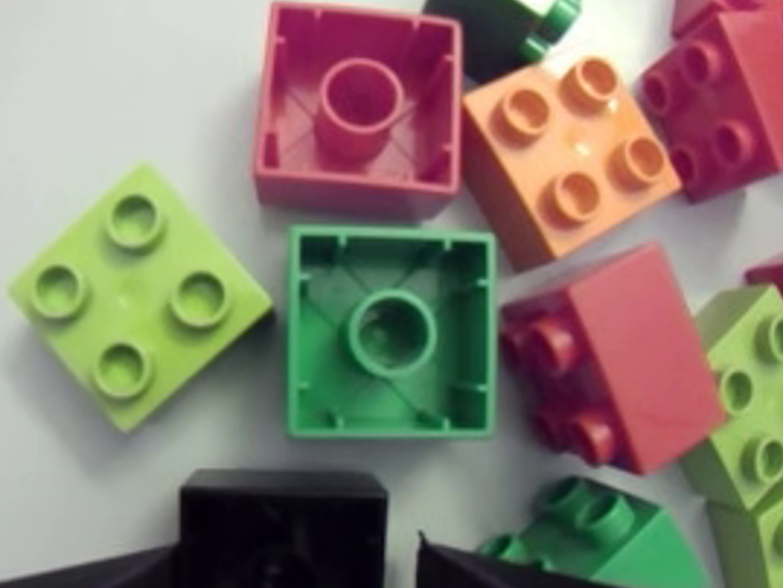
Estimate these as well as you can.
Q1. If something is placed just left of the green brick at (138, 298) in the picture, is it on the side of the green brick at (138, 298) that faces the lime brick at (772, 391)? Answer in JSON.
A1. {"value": "no"}

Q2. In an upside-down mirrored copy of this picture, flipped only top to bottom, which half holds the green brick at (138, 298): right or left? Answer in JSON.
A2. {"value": "left"}

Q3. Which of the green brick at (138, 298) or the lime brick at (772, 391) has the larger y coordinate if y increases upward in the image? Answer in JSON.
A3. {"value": "the green brick"}

